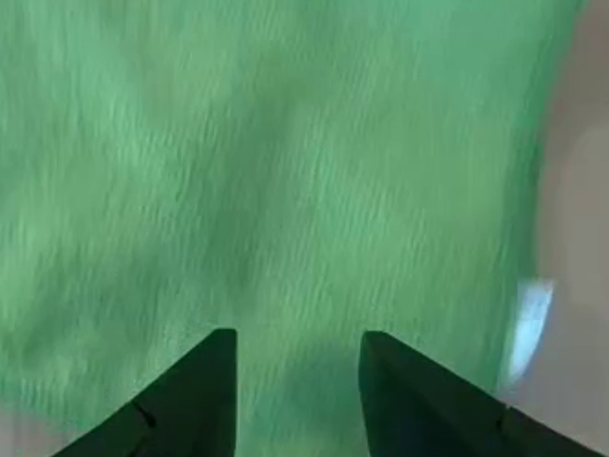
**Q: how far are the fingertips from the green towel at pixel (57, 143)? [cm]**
~6.9 cm.

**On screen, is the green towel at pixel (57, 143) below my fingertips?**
No.

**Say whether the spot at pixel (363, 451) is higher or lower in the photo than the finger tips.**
Lower.

